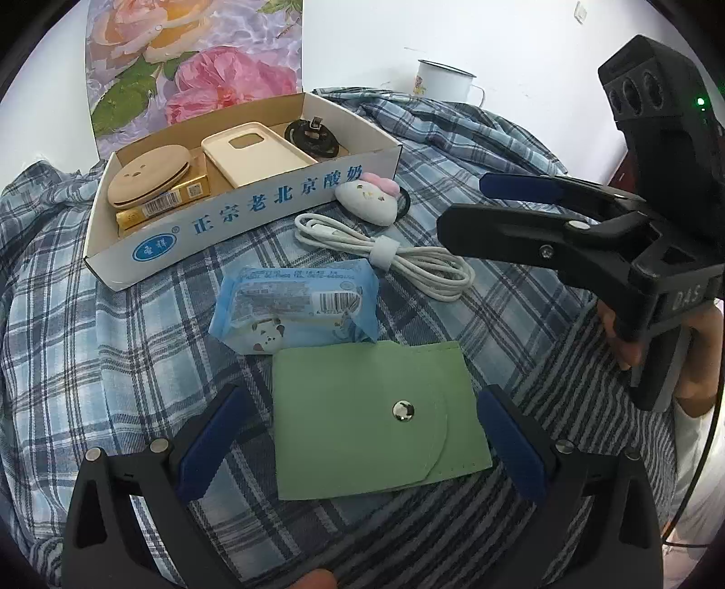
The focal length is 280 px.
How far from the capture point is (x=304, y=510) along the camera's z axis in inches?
3.69

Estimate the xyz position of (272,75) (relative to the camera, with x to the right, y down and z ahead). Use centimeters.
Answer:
(-11.8, -29.8, 25.4)

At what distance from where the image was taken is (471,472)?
101 millimetres

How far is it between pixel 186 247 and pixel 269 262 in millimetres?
58

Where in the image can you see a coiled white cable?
[385, 258]

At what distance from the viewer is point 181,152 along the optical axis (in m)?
0.170

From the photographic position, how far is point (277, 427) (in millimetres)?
107

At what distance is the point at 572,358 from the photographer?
0.452 ft

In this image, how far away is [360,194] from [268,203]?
6.1cm

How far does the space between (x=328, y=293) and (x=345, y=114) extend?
0.693ft

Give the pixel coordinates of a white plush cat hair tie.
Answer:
(369, 196)

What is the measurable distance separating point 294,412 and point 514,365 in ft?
0.407

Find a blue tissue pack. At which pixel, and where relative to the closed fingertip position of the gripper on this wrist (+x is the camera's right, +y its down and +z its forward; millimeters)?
[294, 304], offset (-30, -35, -9)

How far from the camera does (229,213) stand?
151 mm

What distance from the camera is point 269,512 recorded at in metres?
0.091

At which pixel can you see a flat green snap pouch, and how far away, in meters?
(376,416), 0.112 meters

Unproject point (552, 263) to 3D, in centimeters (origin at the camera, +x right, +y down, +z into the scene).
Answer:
(5.7, -1.2, 6.9)

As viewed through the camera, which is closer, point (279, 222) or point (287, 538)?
point (287, 538)

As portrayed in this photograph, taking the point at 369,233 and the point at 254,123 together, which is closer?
the point at 369,233

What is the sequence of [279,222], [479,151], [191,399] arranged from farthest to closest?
[479,151], [279,222], [191,399]

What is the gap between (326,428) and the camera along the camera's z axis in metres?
0.108
